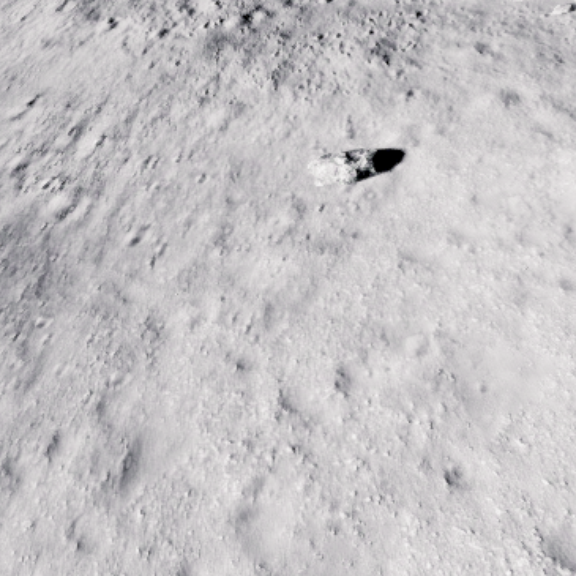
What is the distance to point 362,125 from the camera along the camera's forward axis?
15.3 meters

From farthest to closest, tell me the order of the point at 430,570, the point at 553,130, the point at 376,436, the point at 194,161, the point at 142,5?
the point at 142,5, the point at 194,161, the point at 553,130, the point at 376,436, the point at 430,570

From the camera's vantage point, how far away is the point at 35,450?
10024 mm

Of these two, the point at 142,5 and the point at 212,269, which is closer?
the point at 212,269

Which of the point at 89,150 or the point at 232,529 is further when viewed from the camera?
the point at 89,150

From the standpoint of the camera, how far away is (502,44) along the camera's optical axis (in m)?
16.1

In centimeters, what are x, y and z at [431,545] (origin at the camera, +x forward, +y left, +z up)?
(729, -177, -330)

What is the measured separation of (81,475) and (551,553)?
24.2 ft

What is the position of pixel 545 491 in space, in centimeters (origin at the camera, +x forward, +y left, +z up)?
(746, -322, -259)

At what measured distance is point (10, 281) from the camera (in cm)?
1413

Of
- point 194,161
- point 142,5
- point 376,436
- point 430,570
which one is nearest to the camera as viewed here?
point 430,570

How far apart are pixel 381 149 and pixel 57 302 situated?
9863 mm

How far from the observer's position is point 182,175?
15.8 meters

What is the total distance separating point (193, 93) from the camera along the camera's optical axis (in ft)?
63.5

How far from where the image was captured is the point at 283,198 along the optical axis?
13984mm

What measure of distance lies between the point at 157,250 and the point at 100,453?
5.86 m

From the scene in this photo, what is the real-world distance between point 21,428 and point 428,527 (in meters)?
8.19

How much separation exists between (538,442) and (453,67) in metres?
12.1

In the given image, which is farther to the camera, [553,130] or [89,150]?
[89,150]

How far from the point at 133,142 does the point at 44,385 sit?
10.3 meters

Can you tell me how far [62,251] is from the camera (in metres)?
14.7

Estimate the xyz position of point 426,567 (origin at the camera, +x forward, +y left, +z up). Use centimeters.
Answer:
(712, -167, -350)

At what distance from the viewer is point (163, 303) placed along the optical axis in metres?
12.2
